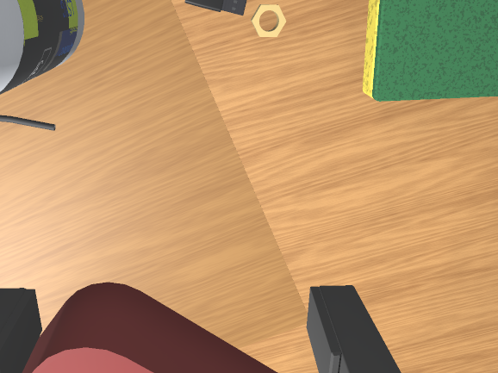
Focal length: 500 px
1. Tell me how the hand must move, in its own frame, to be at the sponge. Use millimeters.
Estimate: 124 mm right, 46 mm up and 157 mm forward.
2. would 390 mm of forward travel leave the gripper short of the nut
nope
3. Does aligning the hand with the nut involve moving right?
yep
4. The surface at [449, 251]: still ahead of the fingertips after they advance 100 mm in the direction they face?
yep
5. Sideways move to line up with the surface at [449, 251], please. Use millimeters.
From here, 168 mm right.
